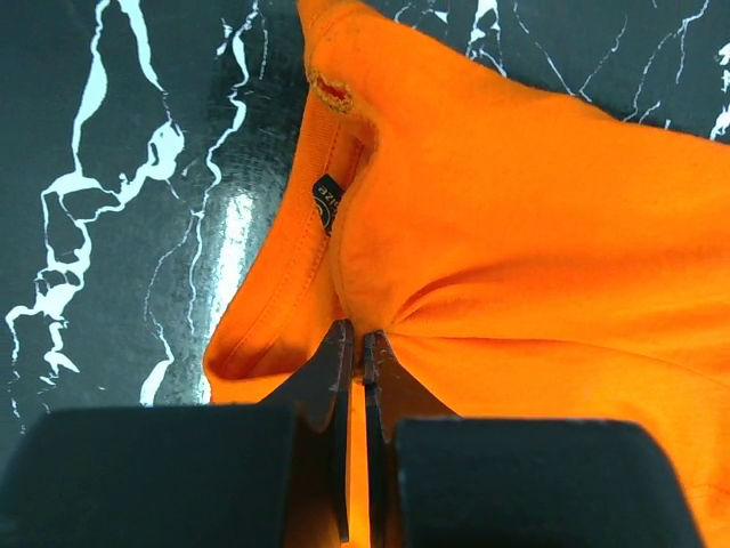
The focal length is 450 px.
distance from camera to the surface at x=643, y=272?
Roughly 17.3 centimetres.
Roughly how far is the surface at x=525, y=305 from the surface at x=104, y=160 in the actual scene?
Around 16.1 centimetres.
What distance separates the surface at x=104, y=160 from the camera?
About 15.5 centimetres.
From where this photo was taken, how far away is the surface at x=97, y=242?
Maybe 16.3 centimetres.
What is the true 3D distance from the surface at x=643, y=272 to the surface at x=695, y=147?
Roughly 4.9 centimetres.
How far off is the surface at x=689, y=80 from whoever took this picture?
It's 16.4 centimetres away.
